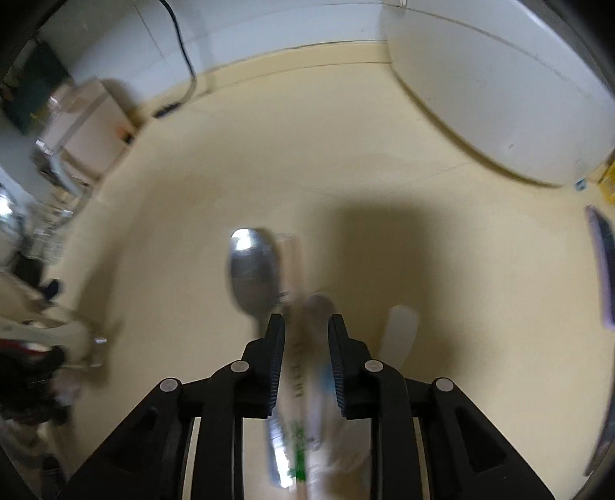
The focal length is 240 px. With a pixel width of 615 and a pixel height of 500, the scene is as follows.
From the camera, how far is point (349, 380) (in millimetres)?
74

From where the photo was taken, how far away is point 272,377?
0.079m

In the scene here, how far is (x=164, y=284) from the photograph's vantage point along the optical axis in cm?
17.4

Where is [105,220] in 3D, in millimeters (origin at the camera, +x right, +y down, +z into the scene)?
(-282, -59, 244)

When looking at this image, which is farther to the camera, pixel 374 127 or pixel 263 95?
pixel 263 95

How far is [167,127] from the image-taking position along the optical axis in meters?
0.312

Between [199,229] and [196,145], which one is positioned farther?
[196,145]

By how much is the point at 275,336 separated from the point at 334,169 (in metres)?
0.144

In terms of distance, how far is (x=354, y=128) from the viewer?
0.672 ft

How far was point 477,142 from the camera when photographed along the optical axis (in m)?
0.139

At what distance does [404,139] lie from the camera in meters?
0.187

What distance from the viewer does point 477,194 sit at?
0.149 metres

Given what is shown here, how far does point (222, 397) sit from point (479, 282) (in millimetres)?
155

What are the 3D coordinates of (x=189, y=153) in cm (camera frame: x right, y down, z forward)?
(-14.2, -13.5, 24.8)

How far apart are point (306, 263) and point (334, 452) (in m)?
0.121

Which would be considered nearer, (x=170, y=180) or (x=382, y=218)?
(x=382, y=218)

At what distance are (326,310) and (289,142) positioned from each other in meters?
0.167

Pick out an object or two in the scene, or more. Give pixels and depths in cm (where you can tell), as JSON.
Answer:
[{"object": "metal spoon", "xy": [252, 269], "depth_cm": 15.9}, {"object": "beige counter", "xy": [384, 173], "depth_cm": 17.4}, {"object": "white utensil", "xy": [400, 331], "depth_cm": 12.5}, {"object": "white rice cooker", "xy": [481, 85]}]
